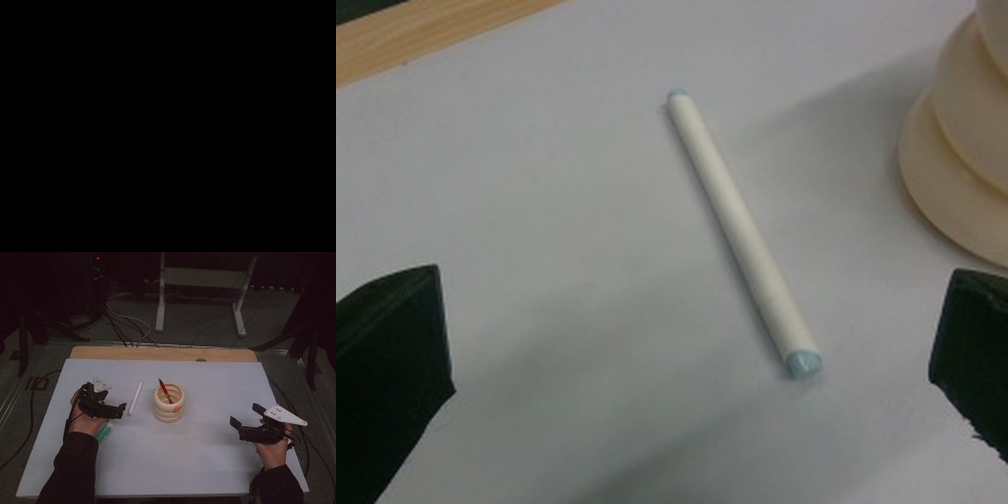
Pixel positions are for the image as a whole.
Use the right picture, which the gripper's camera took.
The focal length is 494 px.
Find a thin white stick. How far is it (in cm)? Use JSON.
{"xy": [741, 232], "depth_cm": 19.2}
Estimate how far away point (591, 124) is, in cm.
24.2
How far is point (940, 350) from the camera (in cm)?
8.5
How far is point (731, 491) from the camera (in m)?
0.156
